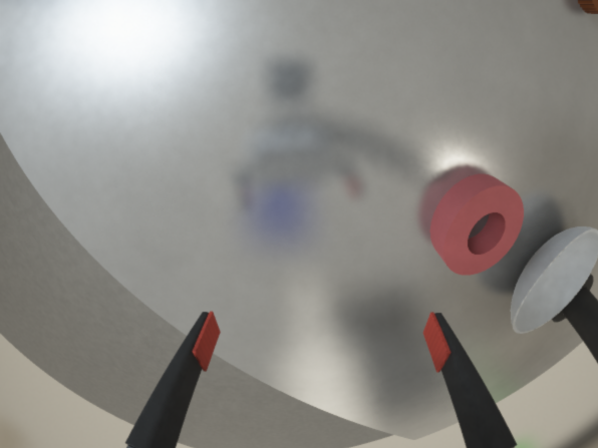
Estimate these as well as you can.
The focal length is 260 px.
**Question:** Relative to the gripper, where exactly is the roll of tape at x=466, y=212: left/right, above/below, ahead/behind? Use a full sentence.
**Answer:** The fingertips will meet the roll of tape after a gripper-frame move of 8.2 centimeters right, 3.0 centimeters up and 5.1 centimeters forward.

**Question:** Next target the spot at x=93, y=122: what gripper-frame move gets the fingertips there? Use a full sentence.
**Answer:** The gripper-frame move from the fingertips to the spot at x=93, y=122 is 12.5 centimeters left, 9.1 centimeters up and 4.1 centimeters forward.

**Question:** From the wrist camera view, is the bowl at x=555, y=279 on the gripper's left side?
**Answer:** no

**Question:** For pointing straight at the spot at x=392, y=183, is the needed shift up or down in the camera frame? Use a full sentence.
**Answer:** In the wrist camera frame, the gripper points at the spot at x=392, y=183 by going up.

